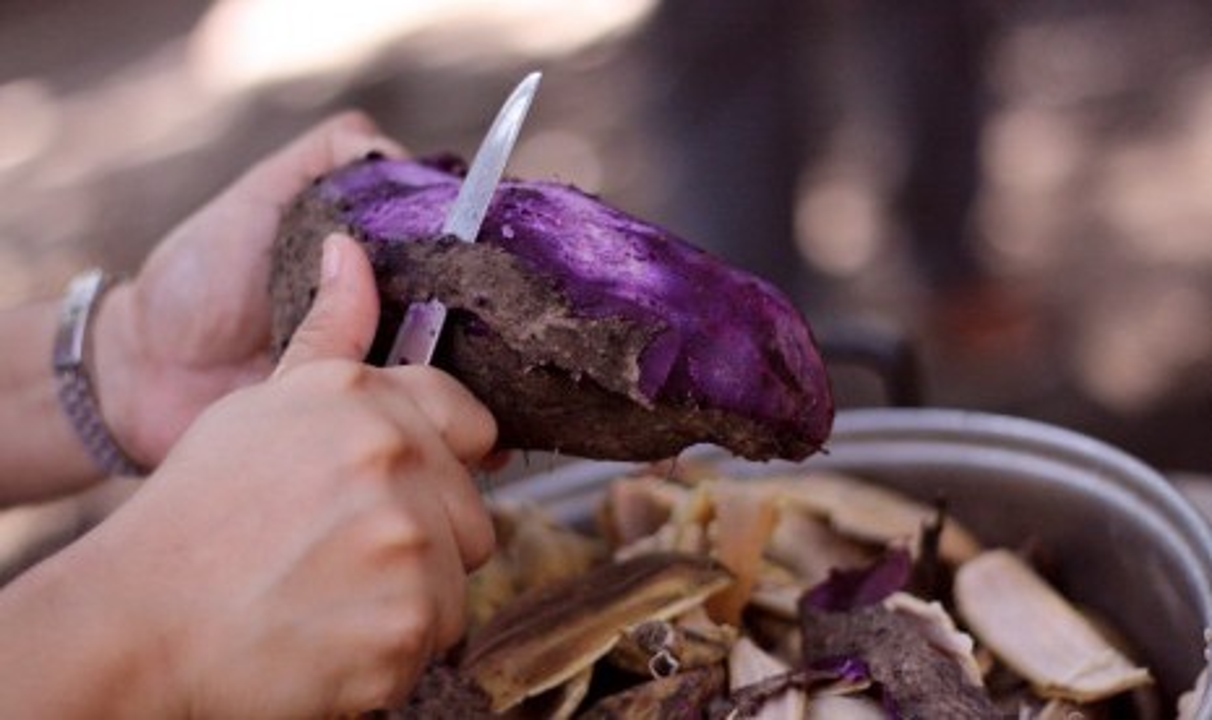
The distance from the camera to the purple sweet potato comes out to 31 inches.
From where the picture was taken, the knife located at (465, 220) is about 32 inches away.
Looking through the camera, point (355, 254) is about 32 inches away.
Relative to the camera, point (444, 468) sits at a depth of 30 inches.
